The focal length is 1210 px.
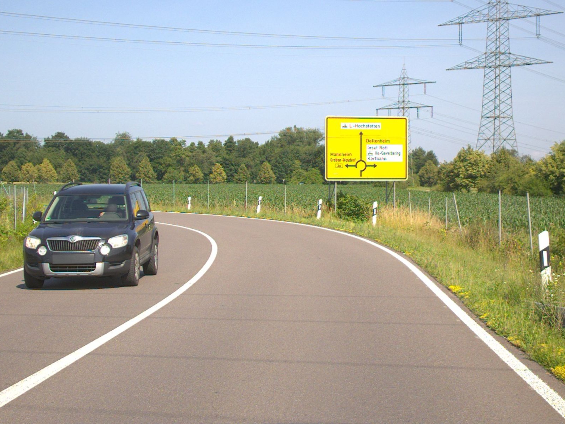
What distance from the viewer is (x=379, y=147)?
49841mm

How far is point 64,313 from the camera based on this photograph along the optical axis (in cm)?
1488

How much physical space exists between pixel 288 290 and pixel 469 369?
7.82m

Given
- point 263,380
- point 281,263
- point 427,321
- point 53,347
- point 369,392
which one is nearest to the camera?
point 369,392

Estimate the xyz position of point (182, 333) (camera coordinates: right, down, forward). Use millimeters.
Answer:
(-1046, 1263, 12693)

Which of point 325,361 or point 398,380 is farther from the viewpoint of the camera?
point 325,361

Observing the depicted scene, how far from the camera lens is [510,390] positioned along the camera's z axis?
357 inches

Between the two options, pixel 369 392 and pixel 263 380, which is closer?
pixel 369 392

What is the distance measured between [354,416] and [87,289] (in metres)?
11.2

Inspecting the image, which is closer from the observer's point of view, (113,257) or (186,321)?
(186,321)

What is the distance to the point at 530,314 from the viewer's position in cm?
1288

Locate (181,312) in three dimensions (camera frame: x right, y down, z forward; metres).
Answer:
(-1.24, 1.22, 14.86)

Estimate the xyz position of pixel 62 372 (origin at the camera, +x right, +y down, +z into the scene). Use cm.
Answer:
(-183, 133, 1011)

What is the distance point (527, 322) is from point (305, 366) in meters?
3.28

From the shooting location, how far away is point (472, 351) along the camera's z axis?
37.0 feet

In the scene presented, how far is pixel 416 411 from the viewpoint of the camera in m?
8.32

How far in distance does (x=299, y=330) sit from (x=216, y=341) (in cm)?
126

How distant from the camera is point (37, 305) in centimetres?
1609

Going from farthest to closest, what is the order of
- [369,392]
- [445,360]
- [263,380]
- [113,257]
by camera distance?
[113,257]
[445,360]
[263,380]
[369,392]

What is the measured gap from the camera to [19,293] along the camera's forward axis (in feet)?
59.3

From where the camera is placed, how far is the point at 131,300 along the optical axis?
16.4 m

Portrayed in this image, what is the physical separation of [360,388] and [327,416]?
114 centimetres

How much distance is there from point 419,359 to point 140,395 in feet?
9.37
